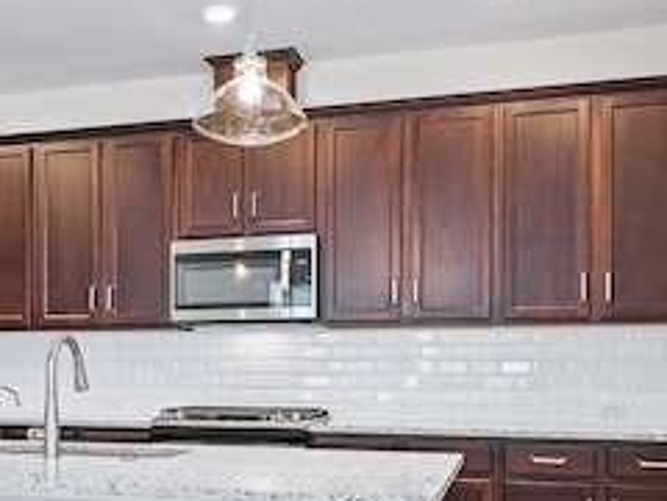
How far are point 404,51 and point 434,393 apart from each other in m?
1.68

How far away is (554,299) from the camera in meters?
4.93

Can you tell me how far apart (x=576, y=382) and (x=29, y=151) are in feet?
9.89

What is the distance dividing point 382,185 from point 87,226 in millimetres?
1530

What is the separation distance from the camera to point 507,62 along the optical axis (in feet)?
17.2

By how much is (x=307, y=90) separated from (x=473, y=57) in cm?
80

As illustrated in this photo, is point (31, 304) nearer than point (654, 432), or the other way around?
point (654, 432)

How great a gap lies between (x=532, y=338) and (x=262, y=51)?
1890 millimetres

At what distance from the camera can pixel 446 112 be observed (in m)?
5.09

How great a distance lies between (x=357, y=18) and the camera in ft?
15.6

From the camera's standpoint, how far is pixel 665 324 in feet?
16.3

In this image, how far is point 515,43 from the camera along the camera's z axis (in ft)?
17.2

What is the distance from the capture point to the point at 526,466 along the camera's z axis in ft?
15.2

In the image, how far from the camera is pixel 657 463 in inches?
178

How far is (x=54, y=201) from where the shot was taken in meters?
5.39

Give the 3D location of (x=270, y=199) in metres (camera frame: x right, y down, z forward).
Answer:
(-0.32, -0.25, 5.17)

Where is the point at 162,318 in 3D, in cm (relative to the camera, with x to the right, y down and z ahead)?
(-87, 35, 522)

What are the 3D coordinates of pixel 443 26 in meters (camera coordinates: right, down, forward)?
(0.46, -0.99, 4.96)

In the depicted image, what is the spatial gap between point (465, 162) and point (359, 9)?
0.89 metres
